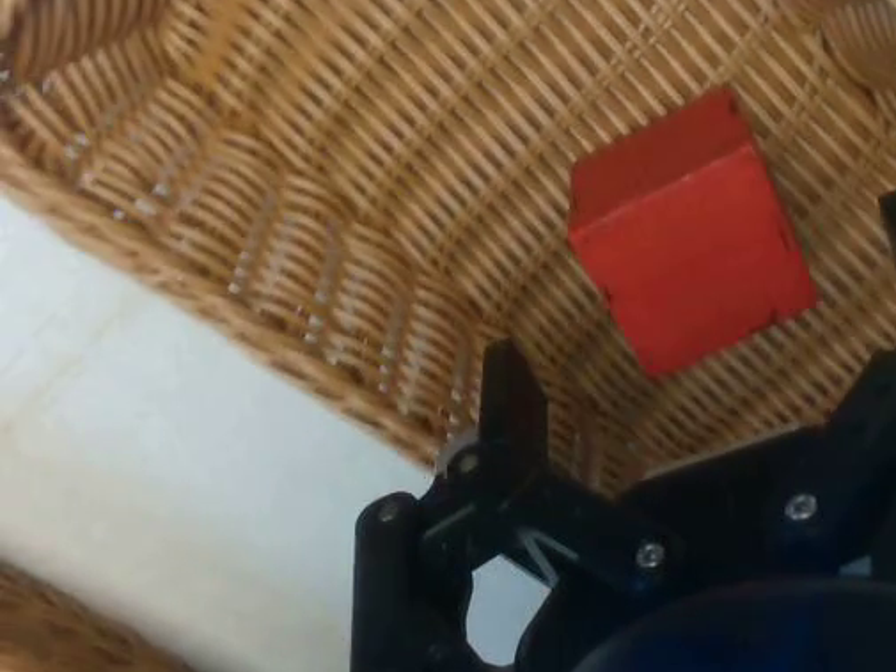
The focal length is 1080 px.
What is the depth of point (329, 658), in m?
0.461
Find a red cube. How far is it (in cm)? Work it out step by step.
Position in the image: (691, 233)
Opposite edges: (591, 280), (775, 193)
Apparent span = sqrt((775 - 591)**2 + (280 - 193)**2) = 204 px
Actual span ~ 5.0 cm
Distance from the camera = focal length * actual span / apparent span = 1080 * 5.0 / 204 = 26.5 cm
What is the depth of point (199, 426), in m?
0.390
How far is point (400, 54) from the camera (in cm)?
29.9
